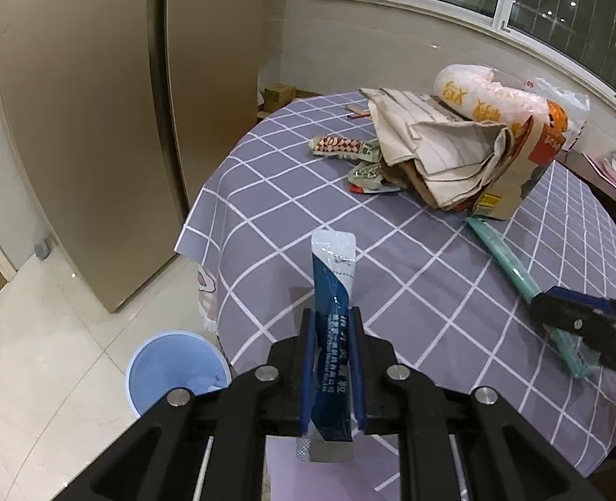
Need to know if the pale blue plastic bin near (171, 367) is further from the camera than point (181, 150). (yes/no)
No
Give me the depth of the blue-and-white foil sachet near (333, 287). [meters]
0.117m
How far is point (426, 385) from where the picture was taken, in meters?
0.068m
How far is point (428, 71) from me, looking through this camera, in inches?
37.6in
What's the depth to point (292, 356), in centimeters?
8.8cm
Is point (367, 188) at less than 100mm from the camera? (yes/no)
No
